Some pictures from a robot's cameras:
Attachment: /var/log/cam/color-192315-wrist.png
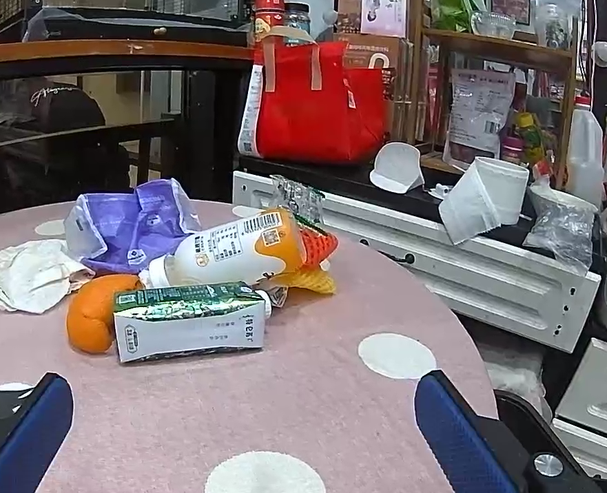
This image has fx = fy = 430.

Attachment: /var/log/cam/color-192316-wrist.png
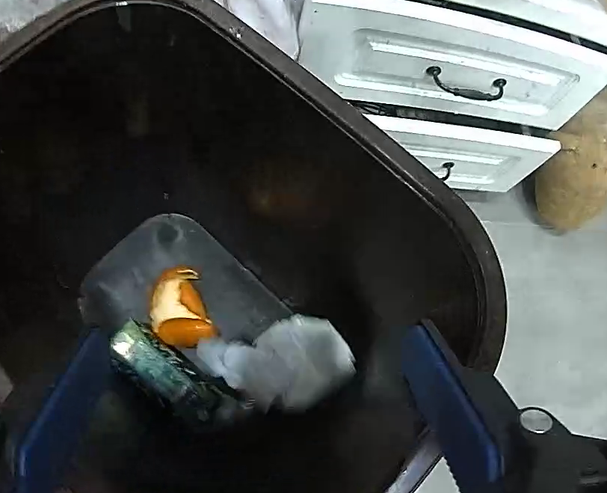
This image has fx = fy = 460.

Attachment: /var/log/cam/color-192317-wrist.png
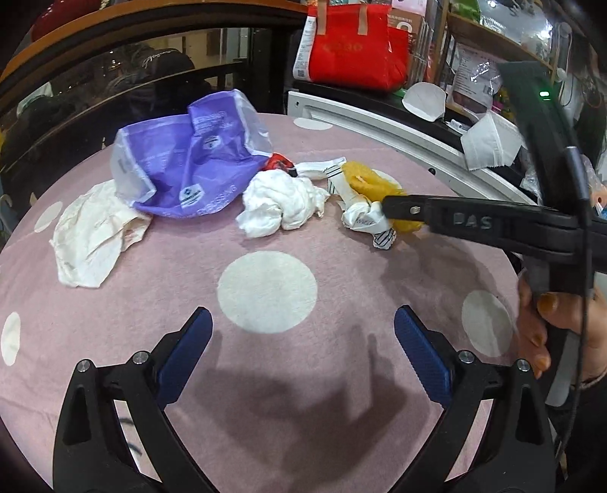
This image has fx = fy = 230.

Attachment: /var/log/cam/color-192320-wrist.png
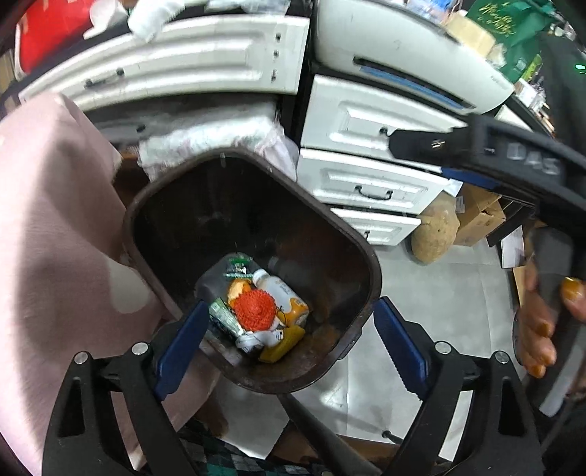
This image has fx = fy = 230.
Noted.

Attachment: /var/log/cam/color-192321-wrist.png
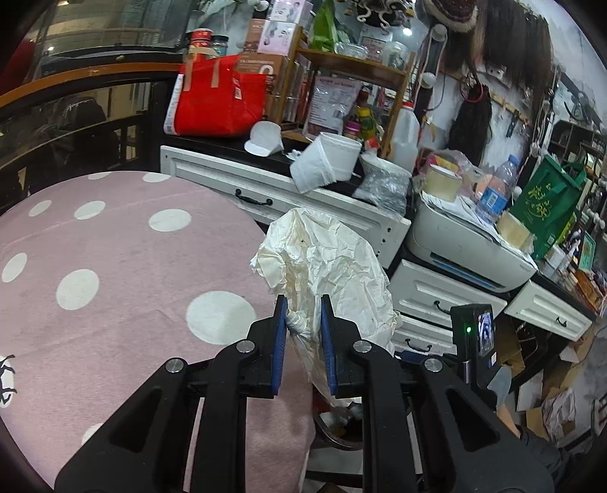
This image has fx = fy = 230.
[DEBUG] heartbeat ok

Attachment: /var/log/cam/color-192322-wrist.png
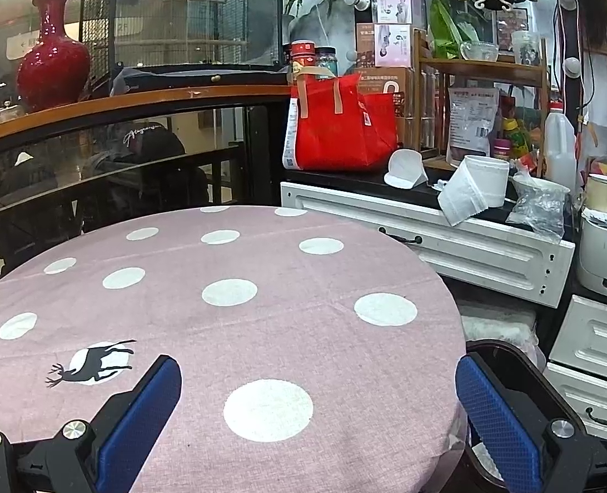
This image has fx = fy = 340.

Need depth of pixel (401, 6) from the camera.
87.2 cm from the camera.
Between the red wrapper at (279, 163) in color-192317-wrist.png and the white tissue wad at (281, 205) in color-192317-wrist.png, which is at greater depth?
The red wrapper is further.
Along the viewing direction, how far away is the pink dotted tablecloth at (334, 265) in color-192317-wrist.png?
I'd estimate 18.0 cm.
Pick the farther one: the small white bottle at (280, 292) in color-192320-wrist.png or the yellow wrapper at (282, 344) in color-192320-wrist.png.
The small white bottle is deeper.
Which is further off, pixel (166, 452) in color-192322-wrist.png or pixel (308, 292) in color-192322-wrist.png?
Pixel (308, 292) in color-192322-wrist.png is the more distant one.
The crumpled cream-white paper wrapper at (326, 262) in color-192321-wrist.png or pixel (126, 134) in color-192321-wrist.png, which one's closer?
The crumpled cream-white paper wrapper at (326, 262) in color-192321-wrist.png is nearer.
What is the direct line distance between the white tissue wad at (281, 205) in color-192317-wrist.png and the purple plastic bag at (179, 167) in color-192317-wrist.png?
9.2 cm or so.
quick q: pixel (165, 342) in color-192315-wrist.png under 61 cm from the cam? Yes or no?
Yes.
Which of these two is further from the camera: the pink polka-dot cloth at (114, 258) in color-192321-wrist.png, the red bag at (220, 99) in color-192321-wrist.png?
Farther: the red bag
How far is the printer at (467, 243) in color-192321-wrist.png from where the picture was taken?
The depth is 45.4 cm.
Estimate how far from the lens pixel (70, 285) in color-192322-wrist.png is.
The camera is 44.8 cm from pixel (70, 285) in color-192322-wrist.png.
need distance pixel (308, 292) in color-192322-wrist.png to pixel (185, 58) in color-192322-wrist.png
81.5 cm or so.
